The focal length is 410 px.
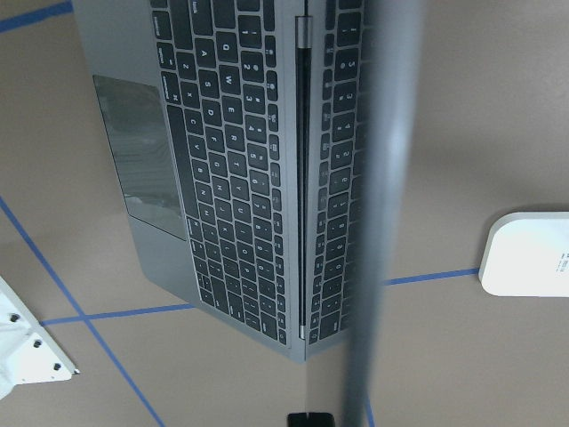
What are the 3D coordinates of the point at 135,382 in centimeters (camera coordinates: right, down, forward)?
(-26.5, 29.7, 73.3)

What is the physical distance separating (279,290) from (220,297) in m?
0.086

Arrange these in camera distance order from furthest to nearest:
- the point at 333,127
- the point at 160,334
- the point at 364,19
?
the point at 160,334 → the point at 333,127 → the point at 364,19

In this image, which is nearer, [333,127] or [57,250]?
[333,127]

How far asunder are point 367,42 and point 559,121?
27.5cm

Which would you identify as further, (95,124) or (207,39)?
(95,124)

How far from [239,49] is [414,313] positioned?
0.458 m

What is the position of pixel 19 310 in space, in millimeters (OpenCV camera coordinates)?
(-396, 143, 614)

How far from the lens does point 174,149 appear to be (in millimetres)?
322

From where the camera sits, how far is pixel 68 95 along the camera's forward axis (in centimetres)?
43.3

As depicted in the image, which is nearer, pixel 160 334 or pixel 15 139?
pixel 15 139

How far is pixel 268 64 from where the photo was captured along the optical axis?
246 mm

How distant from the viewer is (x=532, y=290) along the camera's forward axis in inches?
20.51

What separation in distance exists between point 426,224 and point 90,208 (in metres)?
0.413

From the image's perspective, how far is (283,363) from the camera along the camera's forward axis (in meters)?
0.674

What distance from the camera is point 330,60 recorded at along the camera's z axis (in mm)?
250

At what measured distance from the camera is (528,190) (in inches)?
17.99

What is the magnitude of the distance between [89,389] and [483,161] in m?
0.759

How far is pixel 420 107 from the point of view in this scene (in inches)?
16.21

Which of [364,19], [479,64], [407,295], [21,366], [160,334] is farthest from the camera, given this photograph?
[21,366]

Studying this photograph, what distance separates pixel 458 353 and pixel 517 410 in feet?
0.647

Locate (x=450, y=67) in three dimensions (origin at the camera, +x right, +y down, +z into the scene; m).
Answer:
(0.156, -0.140, 0.388)

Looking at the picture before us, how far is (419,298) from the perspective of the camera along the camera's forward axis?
1.841ft
